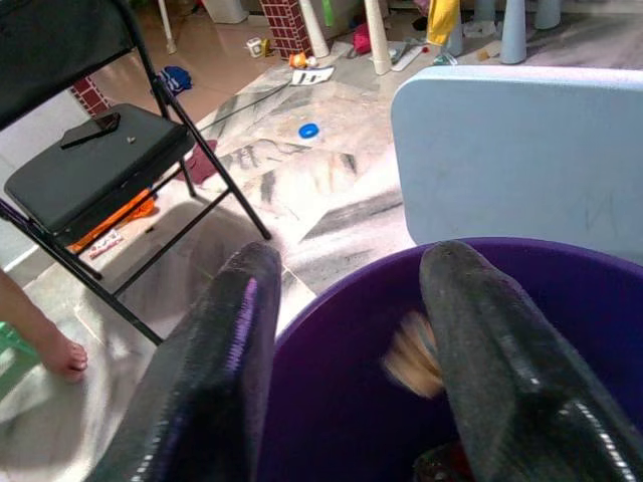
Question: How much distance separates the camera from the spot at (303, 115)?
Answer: Seen from the camera, the spot at (303, 115) lies at a depth of 156.1 centimetres.

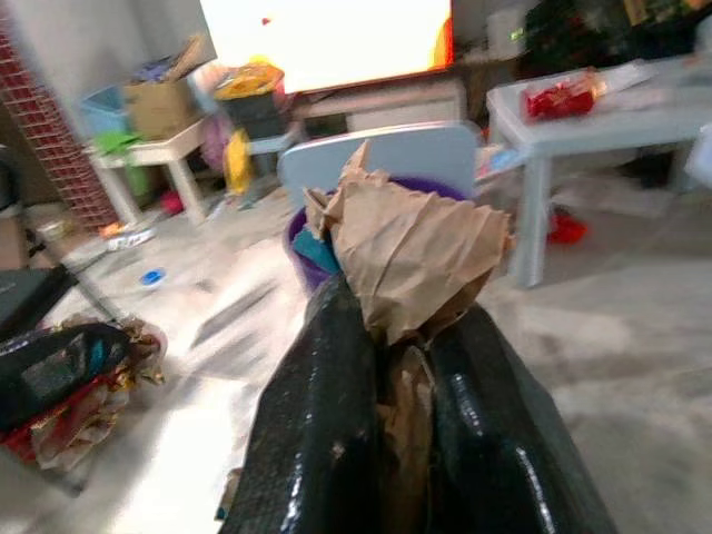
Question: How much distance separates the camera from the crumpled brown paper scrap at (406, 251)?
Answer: Seen from the camera, the crumpled brown paper scrap at (406, 251) lies at a depth of 6.9 centimetres.

